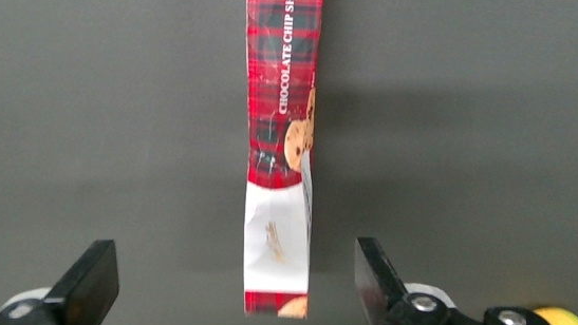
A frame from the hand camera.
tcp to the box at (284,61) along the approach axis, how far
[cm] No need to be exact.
Roughly 6 cm ahead of the tips.

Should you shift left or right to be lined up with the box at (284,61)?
Right for the box at (284,61).

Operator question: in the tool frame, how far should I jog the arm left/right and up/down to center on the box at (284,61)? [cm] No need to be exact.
You'd move 2 cm right and 7 cm up.

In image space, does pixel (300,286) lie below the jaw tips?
Yes.

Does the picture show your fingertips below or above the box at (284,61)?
In the picture, the fingertips are below the box at (284,61).

